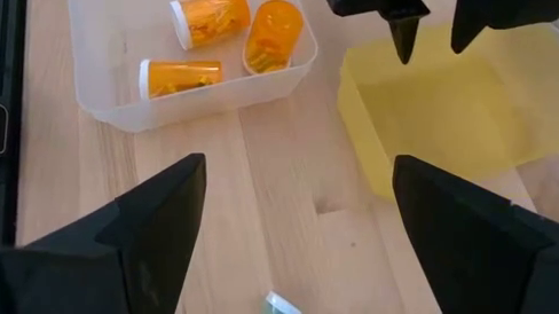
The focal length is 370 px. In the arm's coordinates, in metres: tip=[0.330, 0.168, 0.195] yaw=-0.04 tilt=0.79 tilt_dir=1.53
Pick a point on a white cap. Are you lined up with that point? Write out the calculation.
White cap: pixel (176, 12)
Where the gripper would land if lowered vertically: (279, 238)
Gap right in the image ≈ -0.094 m
Gap up in the image ≈ 0.190 m
Image right, in the arm's axes = (cos(yaw), sin(yaw)) = (cos(-0.04), sin(-0.04)) = (0.999, -0.040)
Image up, in the arm's axes = (-sin(yaw), cos(yaw)) = (0.040, 0.999)
Move = gap right × image right + gap up × image up = -0.094 × (0.999, -0.040) + 0.190 × (0.040, 0.999) = (-0.086, 0.194) m
Goal = tip + move = (0.330, 0.168) + (-0.086, 0.194) = (0.244, 0.362) m
Distance to move = √((-0.086)² + 0.194²) = 0.212 m
Lined up (within 0.02 m)? 0.212 ≥ 0.02, so no
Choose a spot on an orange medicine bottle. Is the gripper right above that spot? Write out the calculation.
Orange medicine bottle: pixel (276, 29)
Where the gripper would land if lowered vertically: (279, 238)
Gap right in the image ≈ -0.003 m
Gap up in the image ≈ 0.158 m
Image right, in the arm's axes = (cos(yaw), sin(yaw)) = (cos(-0.04), sin(-0.04)) = (0.999, -0.040)
Image up, in the arm's axes = (-sin(yaw), cos(yaw)) = (0.040, 0.999)
Move = gap right × image right + gap up × image up = -0.003 × (0.999, -0.040) + 0.158 × (0.040, 0.999) = (0.003, 0.158) m
Goal = tip + move = (0.330, 0.168) + (0.003, 0.158) = (0.333, 0.326) m
Distance to move = √(0.003² + 0.158²) = 0.158 m
Lined up (within 0.02 m)? 0.158 ≥ 0.02, so no
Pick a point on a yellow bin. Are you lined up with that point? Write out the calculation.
Yellow bin: pixel (482, 109)
Where the gripper would land if lowered vertically: (279, 238)
Gap right in the image ≈ 0.199 m
Gap up in the image ≈ 0.121 m
Image right, in the arm's axes = (cos(yaw), sin(yaw)) = (cos(-0.04), sin(-0.04)) = (0.999, -0.040)
Image up, in the arm's axes = (-sin(yaw), cos(yaw)) = (0.040, 0.999)
Move = gap right × image right + gap up × image up = 0.199 × (0.999, -0.040) + 0.121 × (0.040, 0.999) = (0.204, 0.113) m
Goal = tip + move = (0.330, 0.168) + (0.204, 0.113) = (0.534, 0.281) m
Distance to move = √(0.204² + 0.113²) = 0.233 m
Lined up (within 0.02 m)? 0.233 ≥ 0.02, so no
